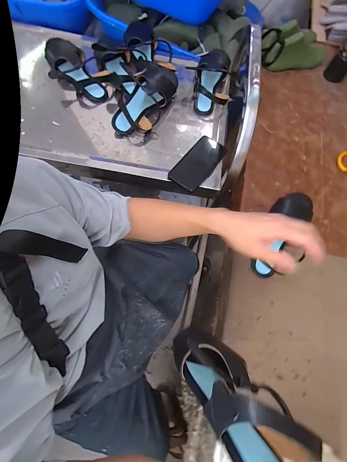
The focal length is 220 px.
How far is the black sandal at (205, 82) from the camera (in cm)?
62.8
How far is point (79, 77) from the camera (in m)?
0.58
